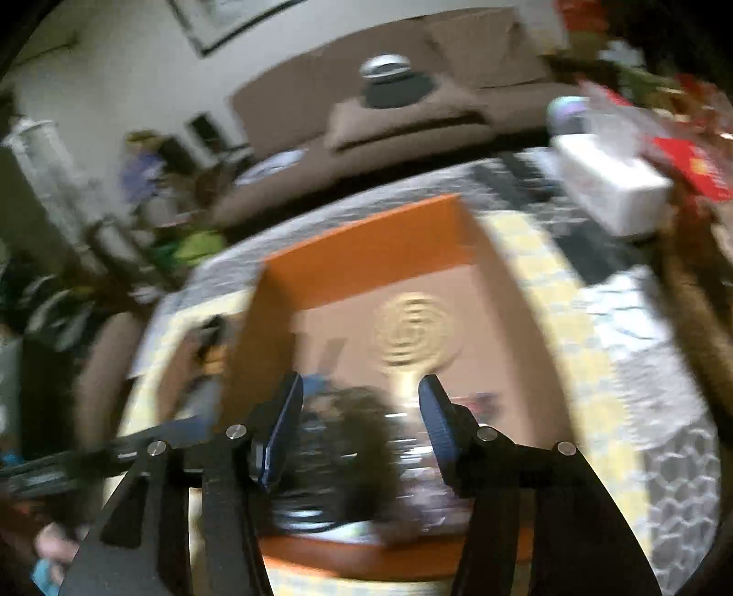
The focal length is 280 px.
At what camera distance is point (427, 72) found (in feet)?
3.40

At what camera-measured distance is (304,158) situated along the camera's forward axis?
100.6 cm

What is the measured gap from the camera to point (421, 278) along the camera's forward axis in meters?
0.33

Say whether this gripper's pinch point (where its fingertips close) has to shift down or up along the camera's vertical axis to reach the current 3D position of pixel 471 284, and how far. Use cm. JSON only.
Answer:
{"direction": "up", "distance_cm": 5.9}

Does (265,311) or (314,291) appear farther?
(314,291)

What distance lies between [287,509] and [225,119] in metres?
1.99

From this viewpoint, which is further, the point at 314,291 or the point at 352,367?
the point at 314,291

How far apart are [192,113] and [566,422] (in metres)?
2.17

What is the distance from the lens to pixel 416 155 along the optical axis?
849 millimetres

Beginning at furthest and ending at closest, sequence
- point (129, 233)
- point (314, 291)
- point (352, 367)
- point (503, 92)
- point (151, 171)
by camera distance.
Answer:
point (151, 171) > point (129, 233) > point (503, 92) > point (314, 291) > point (352, 367)

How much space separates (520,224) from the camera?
1.081 feet

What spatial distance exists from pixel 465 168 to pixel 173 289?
4.882 ft

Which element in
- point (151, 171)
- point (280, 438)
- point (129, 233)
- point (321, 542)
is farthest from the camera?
point (151, 171)

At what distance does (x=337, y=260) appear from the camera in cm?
31.9

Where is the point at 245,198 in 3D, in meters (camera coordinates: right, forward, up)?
(-0.471, 1.042, 0.437)

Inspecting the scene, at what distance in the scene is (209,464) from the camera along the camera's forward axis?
0.202 feet

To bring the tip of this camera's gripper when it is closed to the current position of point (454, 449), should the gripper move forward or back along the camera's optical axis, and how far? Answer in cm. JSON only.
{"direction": "back", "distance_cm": 5.7}

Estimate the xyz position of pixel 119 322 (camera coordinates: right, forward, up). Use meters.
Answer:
(-0.911, 0.780, -0.068)

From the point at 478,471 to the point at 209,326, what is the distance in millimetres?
400

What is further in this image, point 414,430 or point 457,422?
point 414,430

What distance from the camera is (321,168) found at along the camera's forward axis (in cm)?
95.1

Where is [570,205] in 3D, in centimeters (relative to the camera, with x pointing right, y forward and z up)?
(30.0, 30.2, 14.2)

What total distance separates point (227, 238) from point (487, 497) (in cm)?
137.3

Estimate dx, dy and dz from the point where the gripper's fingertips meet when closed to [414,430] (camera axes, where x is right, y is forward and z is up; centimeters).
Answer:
(4.3, 8.0, -6.5)

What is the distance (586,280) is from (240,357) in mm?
373

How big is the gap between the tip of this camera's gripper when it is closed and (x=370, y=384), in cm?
14.6

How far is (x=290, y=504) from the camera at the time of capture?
17.2cm
